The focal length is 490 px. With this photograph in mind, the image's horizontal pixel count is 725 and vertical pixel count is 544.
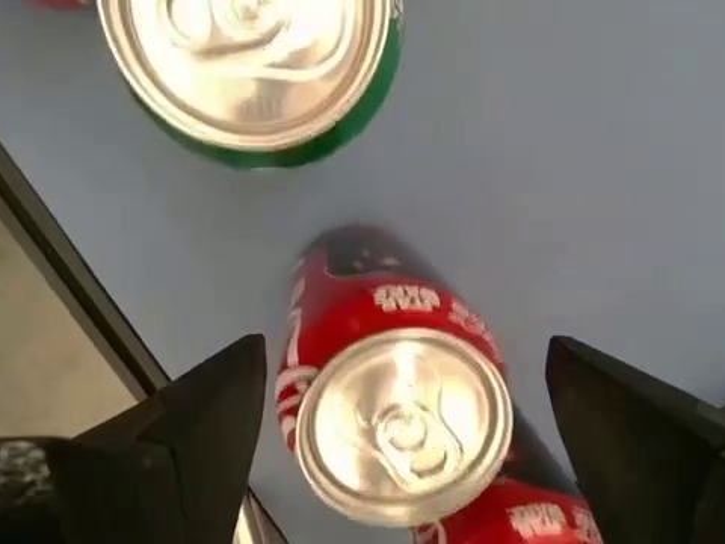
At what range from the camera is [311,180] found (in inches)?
8.29

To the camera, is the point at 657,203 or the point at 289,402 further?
the point at 657,203

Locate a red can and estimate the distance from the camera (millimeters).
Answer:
(402, 431), 115 millimeters

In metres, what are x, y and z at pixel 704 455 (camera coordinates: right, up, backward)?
(0.044, -0.024, -0.062)

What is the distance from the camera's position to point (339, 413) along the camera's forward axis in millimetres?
112

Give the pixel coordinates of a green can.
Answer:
[246, 68]

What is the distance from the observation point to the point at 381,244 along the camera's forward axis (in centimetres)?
21.9

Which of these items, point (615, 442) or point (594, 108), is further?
point (594, 108)

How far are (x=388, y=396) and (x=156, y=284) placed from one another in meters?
0.142

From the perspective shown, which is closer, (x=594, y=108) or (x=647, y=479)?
(x=647, y=479)

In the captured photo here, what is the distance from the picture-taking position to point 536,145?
212 mm

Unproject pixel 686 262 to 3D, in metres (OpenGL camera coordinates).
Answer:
(0.152, 0.005, -0.226)

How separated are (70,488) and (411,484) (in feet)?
0.289

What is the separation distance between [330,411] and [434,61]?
15.6cm

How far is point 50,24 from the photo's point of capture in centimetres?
18.7

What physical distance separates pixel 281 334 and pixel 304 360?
0.357 ft

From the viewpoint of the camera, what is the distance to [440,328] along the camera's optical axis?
0.113 meters

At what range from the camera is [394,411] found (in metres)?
0.114

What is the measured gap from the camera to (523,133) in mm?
211
